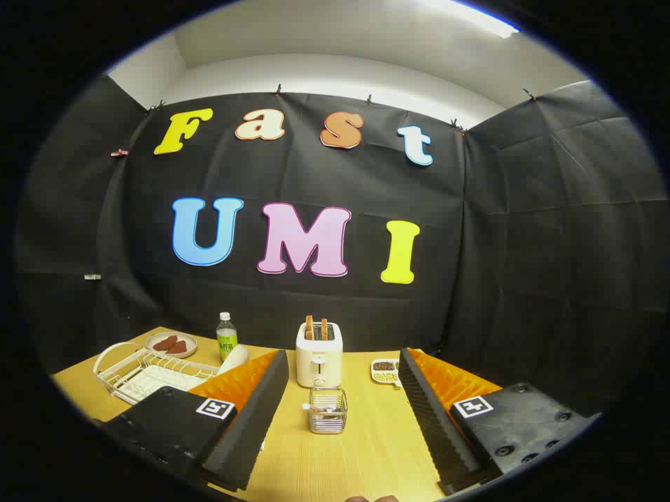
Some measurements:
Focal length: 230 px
> Tell me the distance between the green-labelled bottle near 226,336 and the white toaster near 318,356. In millimetres, please.
They're about 272 mm apart.
> Am I right that the spot at pixel 312,224 is closer to the camera than the green-labelled bottle near 226,336, or not? Reply YES or NO.
NO
> dist the spot at pixel 299,282 to the spot at pixel 465,312? In millimetres, please.
I'd say 781 mm.
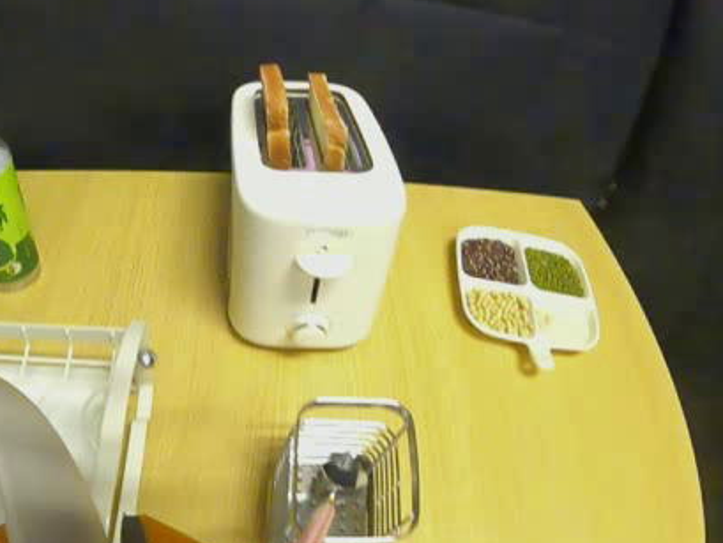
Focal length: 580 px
> Tell me the distance between the spot at pixel 372,526 and the spot at pixel 260,375. In millimetres, please.
They're about 170 mm apart.
> Am I right that the spot at pixel 68,252 is closer to the camera than the spot at pixel 372,526, or not? Reply YES or NO.
NO
> dist the spot at pixel 75,13 to the spot at pixel 25,262? In millimetres, please.
I'd say 330 mm.
